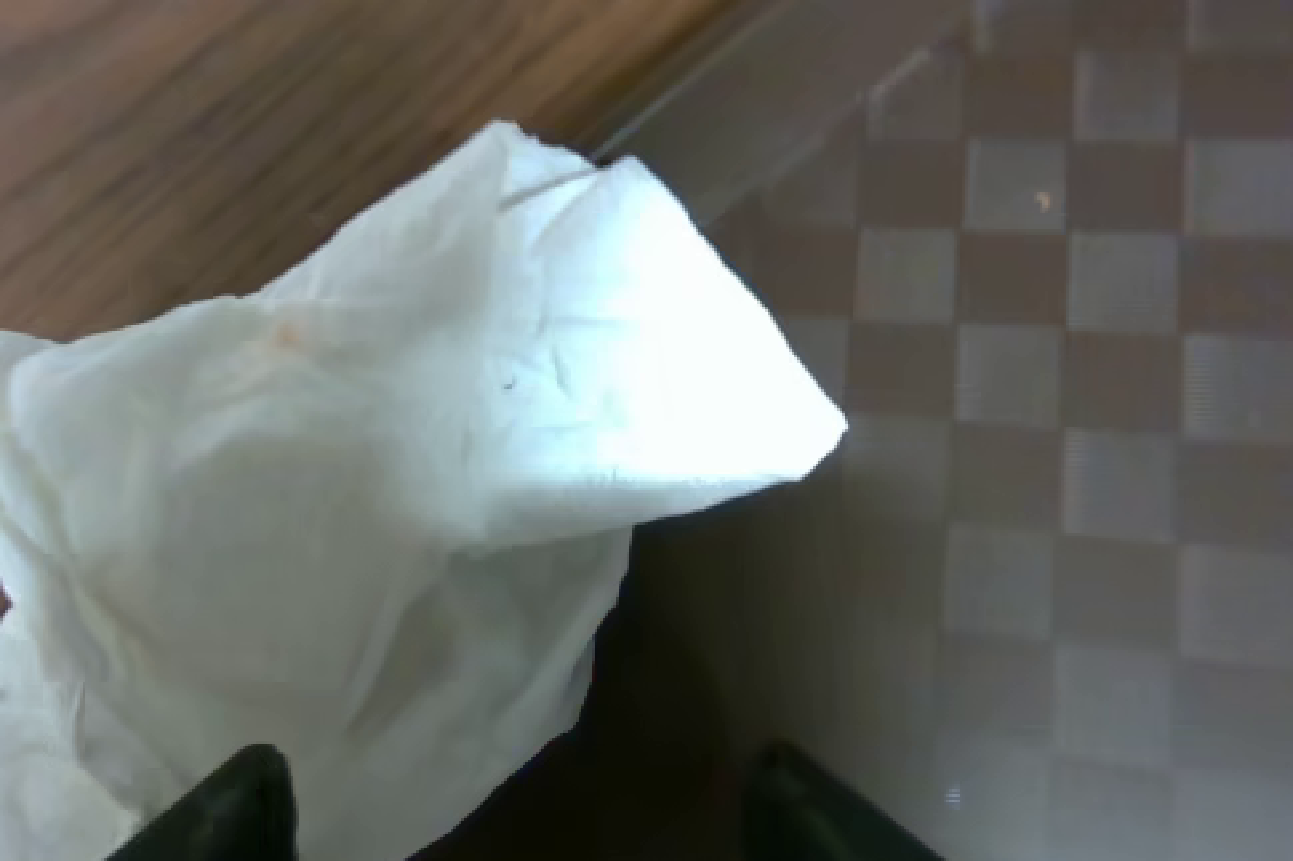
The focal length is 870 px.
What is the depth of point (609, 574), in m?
0.107
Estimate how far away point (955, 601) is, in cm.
10.4
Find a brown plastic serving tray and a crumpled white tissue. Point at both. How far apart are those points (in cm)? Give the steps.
Brown plastic serving tray: pixel (1102, 401), depth ≈ 10.5 cm
Crumpled white tissue: pixel (379, 507), depth ≈ 9.4 cm
Gap across the image ≈ 8.7 cm
Depth gap = 10.5 - 9.4 = 1.1 cm
Straight-line distance = sqrt(gap across the image^2 + depth gap^2) = sqrt(8.7^2 + 1.1^2) = 8.8 cm
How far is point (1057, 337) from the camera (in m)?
0.107
